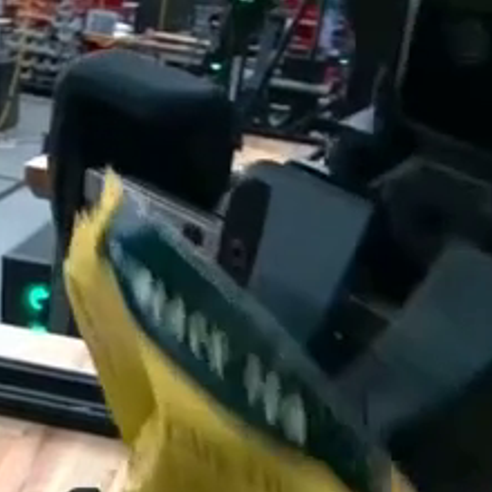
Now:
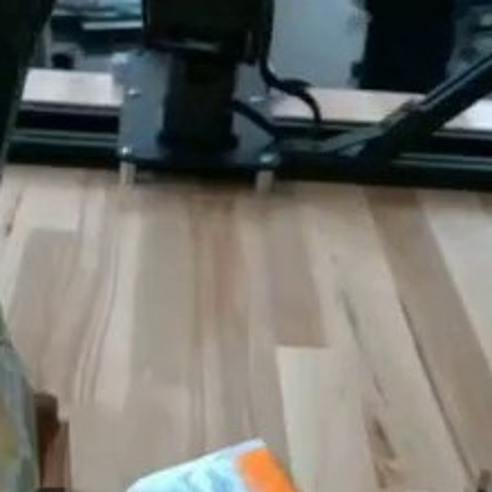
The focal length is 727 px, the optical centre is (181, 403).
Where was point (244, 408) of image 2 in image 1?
out of view
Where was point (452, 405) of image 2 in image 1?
out of view
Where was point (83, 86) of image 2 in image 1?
hidden
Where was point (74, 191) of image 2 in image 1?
hidden
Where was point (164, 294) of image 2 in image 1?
out of view
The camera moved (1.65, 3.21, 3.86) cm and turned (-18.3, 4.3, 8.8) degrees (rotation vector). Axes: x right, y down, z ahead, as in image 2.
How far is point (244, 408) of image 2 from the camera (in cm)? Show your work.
Same point in image 1: out of view, so can't triangulate
Estimated depth ≈ 40.4 cm
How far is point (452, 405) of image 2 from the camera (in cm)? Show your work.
Same point in image 1: out of view, so can't triangulate
Estimated depth ≈ 41.5 cm
